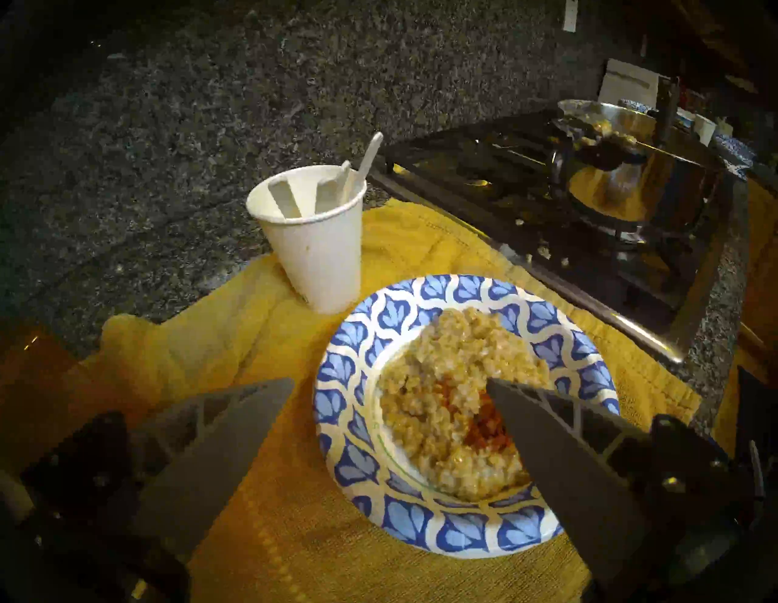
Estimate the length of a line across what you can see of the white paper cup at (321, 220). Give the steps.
Actual span ≈ 11.3 cm
Endpoints: (291, 170), (360, 285)
Span in the image = √((360 − 291)² + (285 − 170)²) = 134 px
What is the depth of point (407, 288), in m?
0.226
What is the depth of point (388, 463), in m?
0.169
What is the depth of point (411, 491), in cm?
14.6
